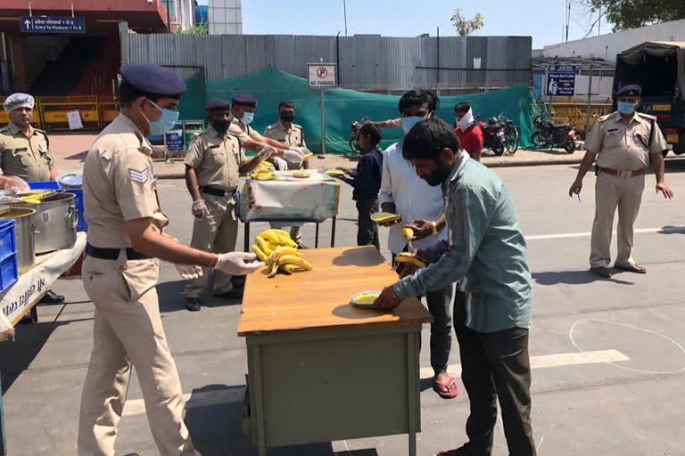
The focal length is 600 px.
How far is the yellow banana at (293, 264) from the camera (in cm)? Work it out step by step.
Edge pixels: (279, 268), (310, 263)
True size ≈ 18.6 cm
Size in pixels = √((310 − 279)² + (268 − 263)²) = 31 px
Distance = focal length × true size ÷ size in pixels = 600 × 18.6 ÷ 31 = 360.0 cm
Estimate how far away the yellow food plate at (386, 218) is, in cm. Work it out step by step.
Edge pixels: (371, 218), (401, 218)
True size ≈ 19.3 cm
Size in pixels = 401 − 371 = 30 px
Distance = focal length × true size ÷ size in pixels = 600 × 19.3 ÷ 30 = 386.0 cm
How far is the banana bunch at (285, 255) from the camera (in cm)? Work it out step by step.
Edge pixels: (264, 230), (292, 273)
True size ≈ 31.7 cm
Size in pixels = √((292 − 264)² + (273 − 230)²) = 51 px
Distance = focal length × true size ÷ size in pixels = 600 × 31.7 ÷ 51 = 372.9 cm
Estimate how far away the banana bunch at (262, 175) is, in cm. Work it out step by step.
Edge pixels: (250, 175), (275, 175)
True size ≈ 25.8 cm
Size in pixels = 275 − 250 = 25 px
Distance = focal length × true size ÷ size in pixels = 600 × 25.8 ÷ 25 = 619.2 cm
